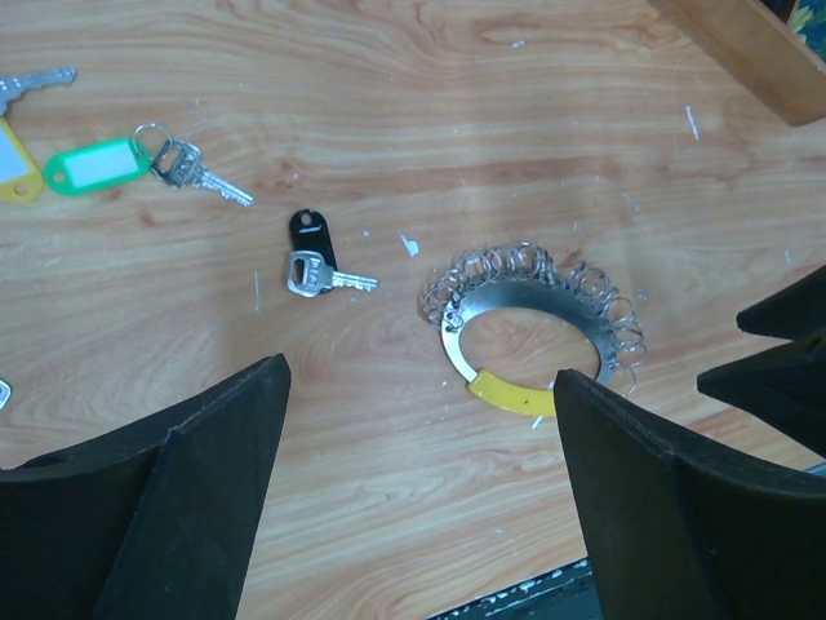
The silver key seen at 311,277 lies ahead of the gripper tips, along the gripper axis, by 11.4 centimeters.
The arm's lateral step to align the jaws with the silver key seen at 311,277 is 6.3 centimeters left.
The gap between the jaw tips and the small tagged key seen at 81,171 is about 21.6 centimeters.
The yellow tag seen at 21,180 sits 23.0 centimeters from the gripper's fingertips.
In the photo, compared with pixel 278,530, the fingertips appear higher.
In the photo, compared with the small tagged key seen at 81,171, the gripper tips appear lower.
